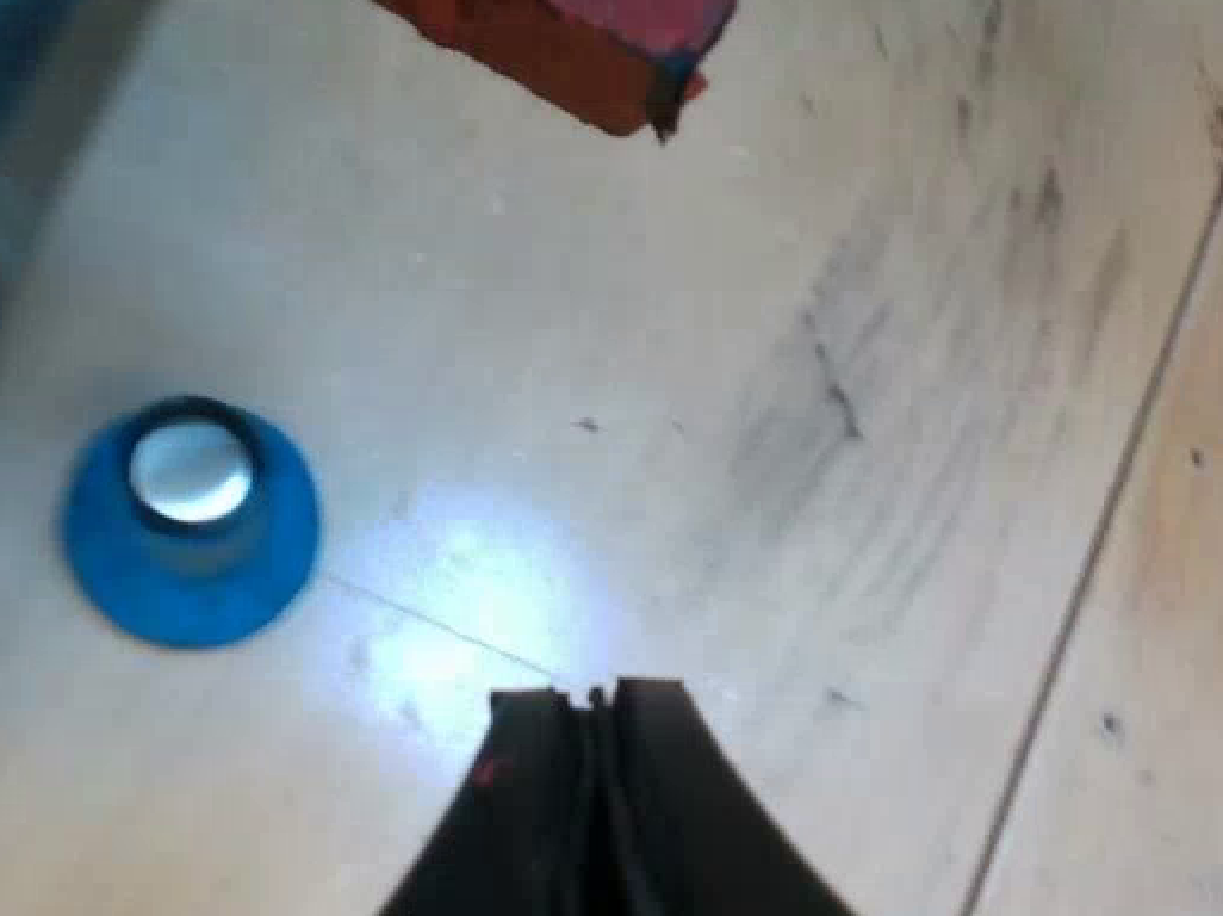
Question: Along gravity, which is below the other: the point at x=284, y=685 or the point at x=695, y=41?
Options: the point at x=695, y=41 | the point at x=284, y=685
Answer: the point at x=284, y=685

